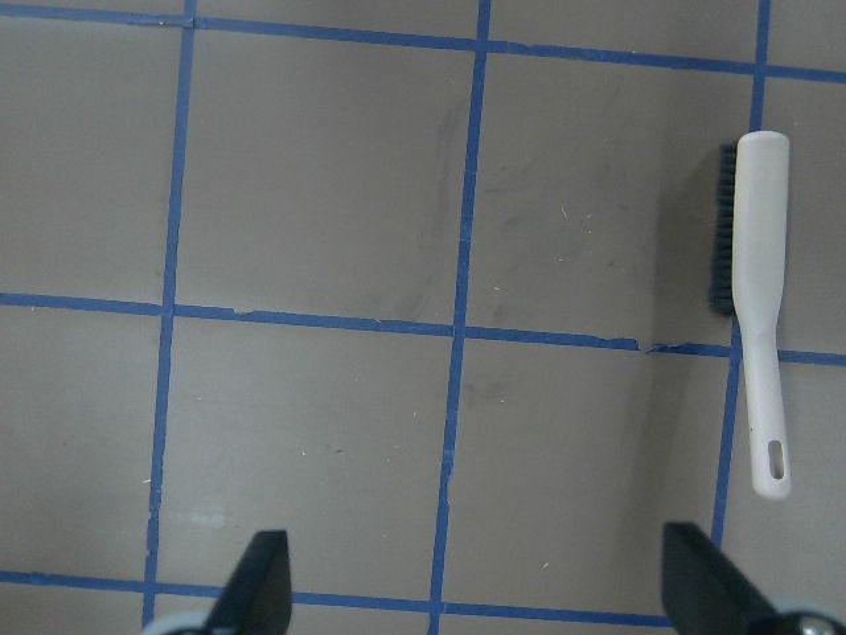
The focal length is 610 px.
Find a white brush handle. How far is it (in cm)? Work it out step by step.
Position in the image: (759, 234)
Opposite edges: (760, 132), (761, 495)
Size in pixels = sqrt((761 - 760)**2 + (495 - 132)**2) = 363 px
Physical size ~ 26.9 cm
Distance from the camera = focal length * physical size / size in pixels = 610 * 26.9 / 363 = 45.2 cm
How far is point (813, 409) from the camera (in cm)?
52.4
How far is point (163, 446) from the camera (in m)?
0.517
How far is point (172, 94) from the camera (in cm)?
50.3
